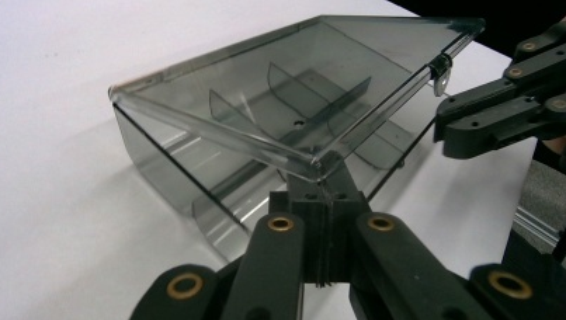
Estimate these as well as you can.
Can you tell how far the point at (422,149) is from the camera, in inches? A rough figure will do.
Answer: about 10 inches
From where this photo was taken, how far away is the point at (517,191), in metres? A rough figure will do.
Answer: about 0.23 metres
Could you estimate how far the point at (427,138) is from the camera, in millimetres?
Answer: about 253 millimetres
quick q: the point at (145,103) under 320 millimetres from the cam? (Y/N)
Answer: Y
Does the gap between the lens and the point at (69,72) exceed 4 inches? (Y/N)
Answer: Y
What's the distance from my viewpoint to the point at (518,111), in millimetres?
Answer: about 140 millimetres
